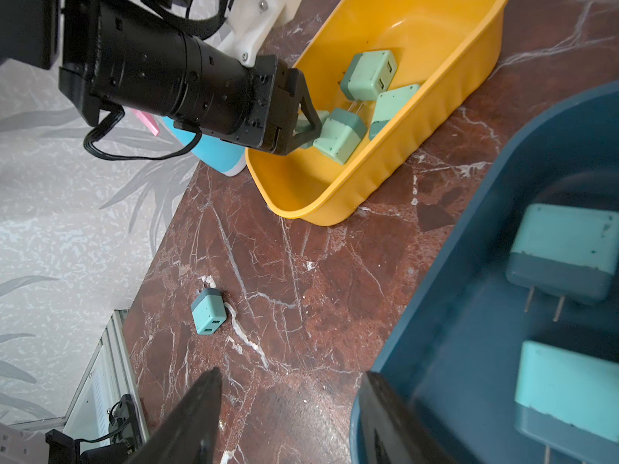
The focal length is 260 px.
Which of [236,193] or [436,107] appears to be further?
[236,193]

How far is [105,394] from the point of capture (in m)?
0.484

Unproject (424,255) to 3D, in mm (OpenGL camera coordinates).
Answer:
(94, -18, -227)

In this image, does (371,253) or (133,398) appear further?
(133,398)

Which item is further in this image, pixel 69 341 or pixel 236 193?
pixel 69 341

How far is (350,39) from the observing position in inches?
11.81

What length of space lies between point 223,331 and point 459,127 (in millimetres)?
339

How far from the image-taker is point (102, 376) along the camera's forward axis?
20.27 inches

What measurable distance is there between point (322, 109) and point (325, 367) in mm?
277

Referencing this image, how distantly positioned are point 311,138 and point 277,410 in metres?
0.264

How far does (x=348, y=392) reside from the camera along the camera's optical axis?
0.230 meters

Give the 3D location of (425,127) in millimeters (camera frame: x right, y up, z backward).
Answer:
(94, 81, -225)

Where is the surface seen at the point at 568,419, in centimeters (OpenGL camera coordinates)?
(12.5, -8.5, -13.8)

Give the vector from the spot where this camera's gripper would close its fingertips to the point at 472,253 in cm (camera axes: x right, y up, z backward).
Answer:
(11.0, 3.8, -8.0)

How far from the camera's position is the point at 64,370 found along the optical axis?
55.3cm

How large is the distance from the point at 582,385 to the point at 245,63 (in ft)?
0.911

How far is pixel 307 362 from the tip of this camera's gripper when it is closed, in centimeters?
17.9

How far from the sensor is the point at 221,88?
0.625ft

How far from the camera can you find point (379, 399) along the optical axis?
79mm

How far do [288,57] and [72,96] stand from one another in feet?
1.192

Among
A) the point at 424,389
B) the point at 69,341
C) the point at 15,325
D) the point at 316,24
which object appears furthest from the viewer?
the point at 69,341

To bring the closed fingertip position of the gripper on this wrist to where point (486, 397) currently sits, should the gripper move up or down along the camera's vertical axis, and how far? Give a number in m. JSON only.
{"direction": "down", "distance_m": 0.048}

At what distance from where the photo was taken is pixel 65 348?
53.8cm

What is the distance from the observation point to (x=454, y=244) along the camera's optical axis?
15.5 cm

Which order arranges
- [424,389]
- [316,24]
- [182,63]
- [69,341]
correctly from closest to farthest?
1. [182,63]
2. [424,389]
3. [316,24]
4. [69,341]

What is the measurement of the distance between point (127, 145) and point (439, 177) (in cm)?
55.0

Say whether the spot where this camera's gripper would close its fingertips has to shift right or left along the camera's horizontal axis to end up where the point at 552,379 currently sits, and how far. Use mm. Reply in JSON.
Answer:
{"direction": "right", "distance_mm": 132}
